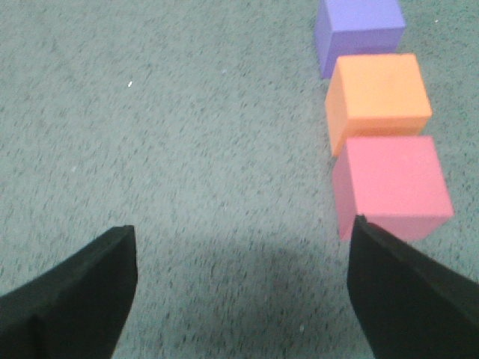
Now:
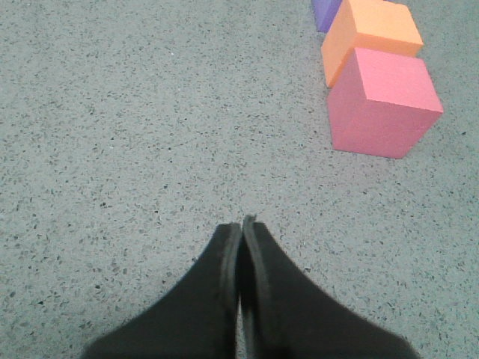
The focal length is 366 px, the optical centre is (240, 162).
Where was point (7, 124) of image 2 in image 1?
[27, 269]
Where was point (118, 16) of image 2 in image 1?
[113, 113]
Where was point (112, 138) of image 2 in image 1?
hidden
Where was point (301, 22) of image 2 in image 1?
[303, 69]
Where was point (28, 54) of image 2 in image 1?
[37, 182]
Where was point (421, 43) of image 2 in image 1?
[430, 113]
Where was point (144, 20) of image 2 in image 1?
[139, 112]
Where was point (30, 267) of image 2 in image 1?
out of view
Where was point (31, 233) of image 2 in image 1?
out of view
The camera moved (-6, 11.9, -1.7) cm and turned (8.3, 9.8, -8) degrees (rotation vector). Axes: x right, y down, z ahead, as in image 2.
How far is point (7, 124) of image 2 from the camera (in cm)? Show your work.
Same point in image 1: (27, 269)
Lens distortion: small
Without the rotation = (27, 269) rotated by (-8.3, -9.8, 8) degrees = (-103, 306)
Parallax in y = 306 - 124 = 182 px
Pixels from centre = 306 - 162 = 144 px
Depth = (focal length · move down - pixels from centre · move ahead) / parallax = (366 · 11.9 - 144 · (-1.7)) / 182 = (4355.4 - (-244.8)) / 182 = 4600.2 / 182 = 25.3 cm
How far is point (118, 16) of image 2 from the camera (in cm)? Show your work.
Same point in image 1: (113, 113)
Lens distortion: small
Without the rotation = (113, 113) rotated by (-8.3, -9.8, 8) degrees = (45, 142)
Parallax in y = 142 - 16 = 126 px
Pixels from centre = 142 - 162 = -20 px
Depth = (focal length · move down - pixels from centre · move ahead) / parallax = (366 · 11.9 - (-20) · (-1.7)) / 126 = (4355.4 - 34) / 126 = 4321.4 / 126 = 34.3 cm
